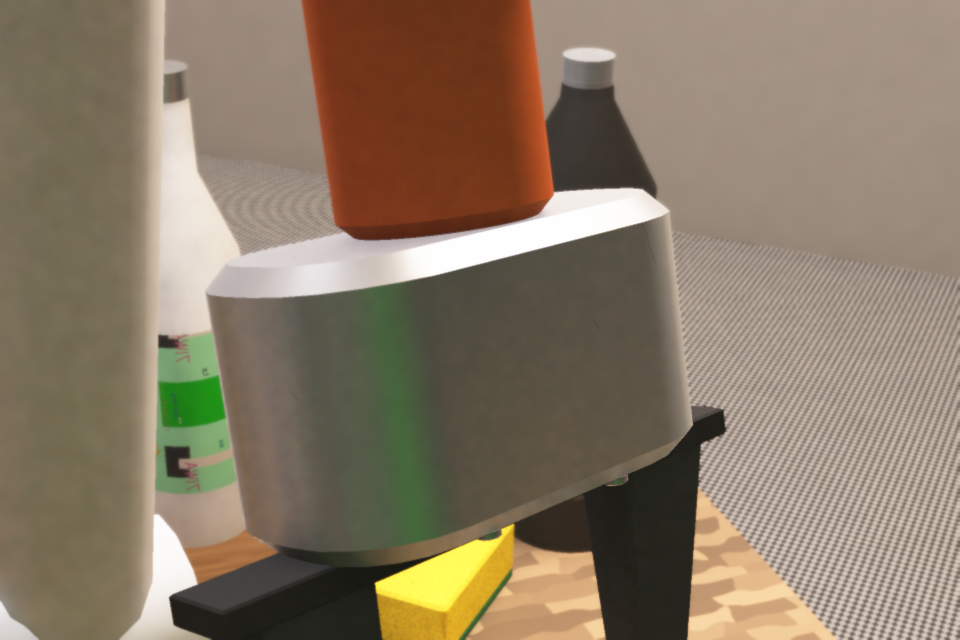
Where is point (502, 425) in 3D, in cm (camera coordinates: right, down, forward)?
(0.4, 1.8, 24.9)

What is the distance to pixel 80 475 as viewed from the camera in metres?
0.499

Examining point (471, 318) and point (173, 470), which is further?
point (173, 470)

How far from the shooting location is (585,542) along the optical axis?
3.021 ft

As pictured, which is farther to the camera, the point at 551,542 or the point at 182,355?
the point at 551,542

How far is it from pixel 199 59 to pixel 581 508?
9.559 feet

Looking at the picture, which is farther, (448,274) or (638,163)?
(638,163)

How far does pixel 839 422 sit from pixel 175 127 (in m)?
1.868

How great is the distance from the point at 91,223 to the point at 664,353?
22.5 centimetres

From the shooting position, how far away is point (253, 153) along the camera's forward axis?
12.012 feet

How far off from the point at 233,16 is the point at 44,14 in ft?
10.616

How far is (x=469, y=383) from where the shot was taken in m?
0.243

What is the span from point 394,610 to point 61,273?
41.8 cm

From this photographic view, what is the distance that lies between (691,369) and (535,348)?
8.027ft

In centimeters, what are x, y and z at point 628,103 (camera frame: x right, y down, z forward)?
(32.8, -47.9, 321.2)

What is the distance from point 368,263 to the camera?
23.5cm

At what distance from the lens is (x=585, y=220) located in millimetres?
265

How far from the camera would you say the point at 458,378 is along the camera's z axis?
241 mm

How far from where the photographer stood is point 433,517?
240 millimetres

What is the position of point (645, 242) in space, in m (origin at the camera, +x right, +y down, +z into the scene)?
(0.031, -0.015, 0.273)

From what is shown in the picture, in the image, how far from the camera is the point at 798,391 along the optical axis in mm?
2597

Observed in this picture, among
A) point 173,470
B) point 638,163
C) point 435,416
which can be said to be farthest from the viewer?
point 173,470

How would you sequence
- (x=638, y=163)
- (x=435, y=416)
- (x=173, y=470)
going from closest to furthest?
1. (x=435, y=416)
2. (x=638, y=163)
3. (x=173, y=470)
